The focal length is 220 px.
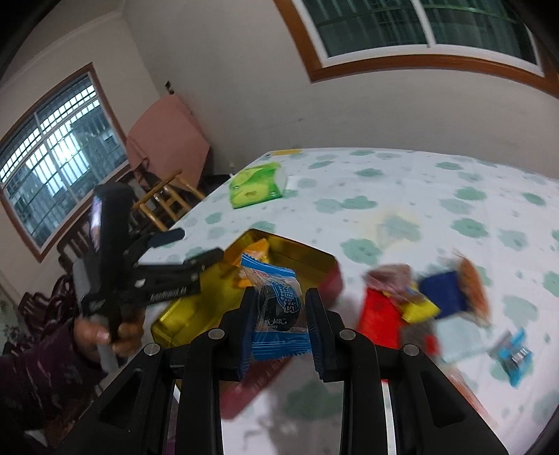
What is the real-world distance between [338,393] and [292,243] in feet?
0.650

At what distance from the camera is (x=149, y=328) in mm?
326

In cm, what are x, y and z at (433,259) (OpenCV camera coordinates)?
(20.6, 3.1, 23.7)

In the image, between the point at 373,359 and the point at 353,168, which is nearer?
the point at 373,359

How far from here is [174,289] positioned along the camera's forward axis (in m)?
0.175

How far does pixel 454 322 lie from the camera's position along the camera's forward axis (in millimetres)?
154

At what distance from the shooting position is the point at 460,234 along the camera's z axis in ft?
0.786

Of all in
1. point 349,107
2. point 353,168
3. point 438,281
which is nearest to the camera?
point 438,281

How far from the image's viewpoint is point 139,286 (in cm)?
15.4

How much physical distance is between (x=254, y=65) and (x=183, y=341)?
1.680 m

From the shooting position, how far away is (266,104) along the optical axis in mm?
1420

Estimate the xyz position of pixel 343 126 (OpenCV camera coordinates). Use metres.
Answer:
(0.392, -0.686, 1.179)

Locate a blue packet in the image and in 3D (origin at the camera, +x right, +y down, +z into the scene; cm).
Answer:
[279, 308], at (-0.1, 4.0, 11.5)

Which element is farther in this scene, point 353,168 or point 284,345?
point 353,168

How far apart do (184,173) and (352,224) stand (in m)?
2.199

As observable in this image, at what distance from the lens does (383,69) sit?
30.06 inches

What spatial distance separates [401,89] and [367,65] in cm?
22.0

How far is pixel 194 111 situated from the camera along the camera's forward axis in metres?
1.992

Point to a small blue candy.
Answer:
(513, 352)
